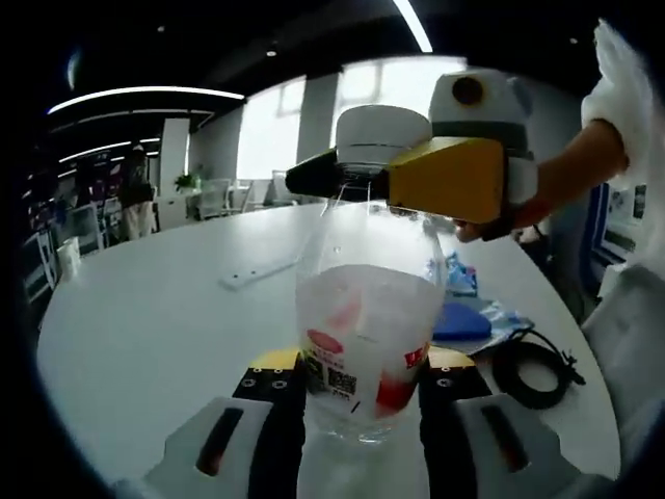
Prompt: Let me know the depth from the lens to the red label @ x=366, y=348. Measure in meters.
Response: About 0.069m from the camera.

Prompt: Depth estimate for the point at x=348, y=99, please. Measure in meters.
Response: About 2.395m from the camera.

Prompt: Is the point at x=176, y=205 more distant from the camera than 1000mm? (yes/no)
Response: yes

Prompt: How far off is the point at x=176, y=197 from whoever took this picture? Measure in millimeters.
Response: 2102mm.

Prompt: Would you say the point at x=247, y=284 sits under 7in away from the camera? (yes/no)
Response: no

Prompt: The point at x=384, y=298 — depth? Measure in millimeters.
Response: Looks like 66mm.

